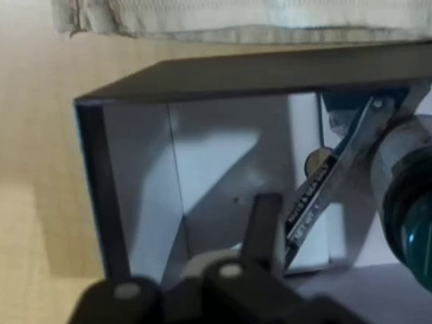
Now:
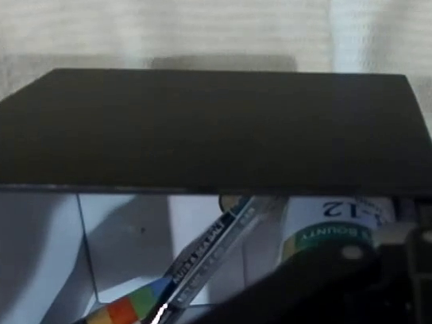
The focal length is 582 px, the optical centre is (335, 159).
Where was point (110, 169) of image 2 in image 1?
moved
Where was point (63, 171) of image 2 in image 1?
moved
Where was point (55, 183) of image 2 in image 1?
moved
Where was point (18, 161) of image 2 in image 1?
moved
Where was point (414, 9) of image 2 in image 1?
out of view
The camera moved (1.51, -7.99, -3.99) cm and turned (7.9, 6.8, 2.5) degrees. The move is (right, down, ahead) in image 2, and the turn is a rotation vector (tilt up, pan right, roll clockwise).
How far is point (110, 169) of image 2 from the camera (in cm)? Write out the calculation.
Match in image 1: it moved, so can't triangulate
Estimated depth ≈ 14.9 cm
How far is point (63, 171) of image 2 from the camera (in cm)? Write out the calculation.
Match in image 1: it moved, so can't triangulate
Estimated depth ≈ 14.8 cm
